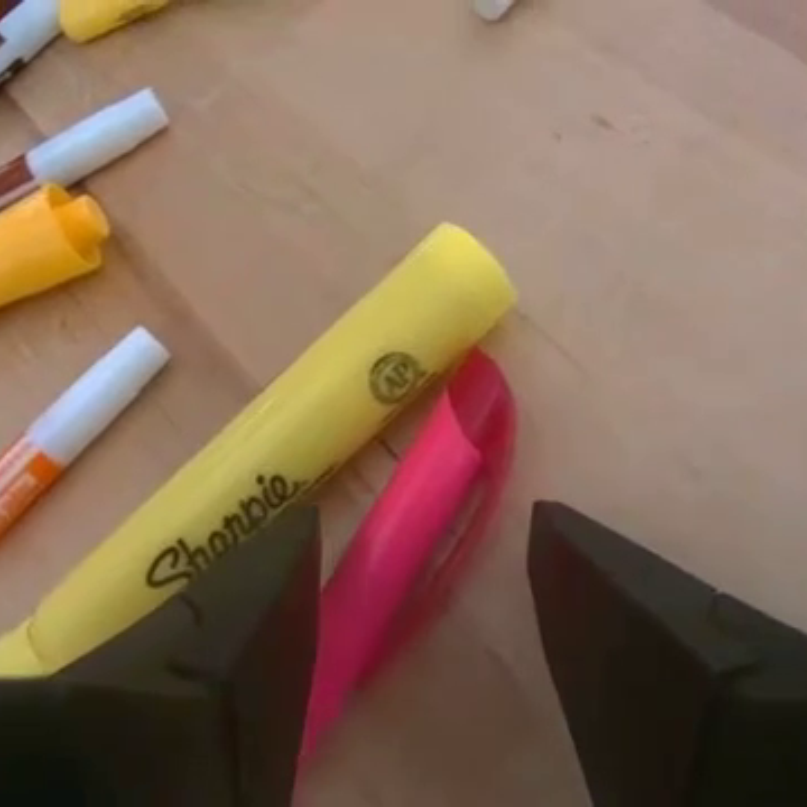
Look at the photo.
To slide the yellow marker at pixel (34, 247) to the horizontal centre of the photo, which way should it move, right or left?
right
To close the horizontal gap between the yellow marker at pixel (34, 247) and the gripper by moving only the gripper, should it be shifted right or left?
left
